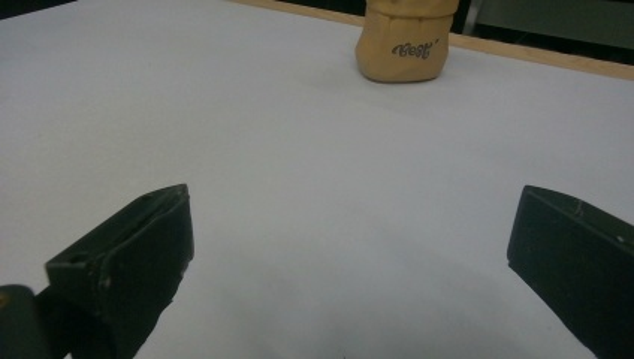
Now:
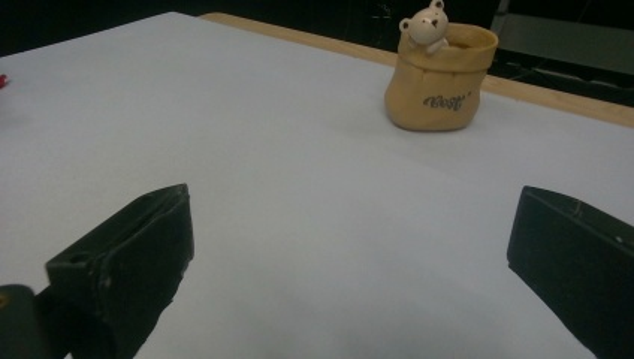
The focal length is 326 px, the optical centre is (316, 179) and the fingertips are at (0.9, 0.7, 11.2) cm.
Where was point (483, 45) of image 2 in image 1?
out of view
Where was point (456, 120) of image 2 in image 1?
[426, 69]
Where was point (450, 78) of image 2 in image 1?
[417, 24]
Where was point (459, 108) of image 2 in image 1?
[428, 56]
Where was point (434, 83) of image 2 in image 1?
[401, 29]
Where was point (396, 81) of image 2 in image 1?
[365, 32]
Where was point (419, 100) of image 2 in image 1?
[388, 49]
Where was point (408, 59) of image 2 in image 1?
[375, 6]
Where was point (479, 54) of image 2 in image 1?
out of view
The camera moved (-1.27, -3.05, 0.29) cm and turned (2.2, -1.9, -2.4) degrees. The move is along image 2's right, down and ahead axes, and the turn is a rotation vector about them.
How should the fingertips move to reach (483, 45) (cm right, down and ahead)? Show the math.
Match in image 1: out of view, so can't triangulate
Estimated depth ~ 28.2 cm
Right of the camera ~ 14.6 cm
Down from the camera ~ -11.7 cm
Offset = (right, down, depth) - fingertips = (14.6, -11.7, 28.2) - (0.9, 0.7, 11.2) = (13.7, -12.4, 17.0) cm
If I closed now, would that point be between the fingertips? no
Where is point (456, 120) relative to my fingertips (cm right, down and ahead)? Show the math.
Match in image 1: (426, 69)
Lens distortion: small
Corrected for the turn = (426, 69) rotated by (-2.2, 1.9, 2.4) degrees = (441, 86)
Shift in y = 86 - 120 = -34 px
Pixels from centre = 86 - 179 = -93 px
Depth = (focal length * move down - pixels from centre * move ahead) / shift = (326 * (-3.05) - (-93) * 0.29) / (-34) = (-994.3 - (-26.97)) / (-34) = -967.33 / (-34) = 28.5 cm
Right of the camera = (x - centre x) * depth / focal length = (456 - 316) * 28.5 / 326 = 12.2 cm
Down from the camera = (y - centre y) * depth / focal length = (120 - 179) * 28.5 / 326 = -5.2 cm
Offset = (right, down, depth) - fingertips = (12.2, -5.2, 28.5) - (0.9, 0.7, 11.2) = (11.3, -5.9, 17.3) cm
If I closed now, would that point be between the fingertips? no
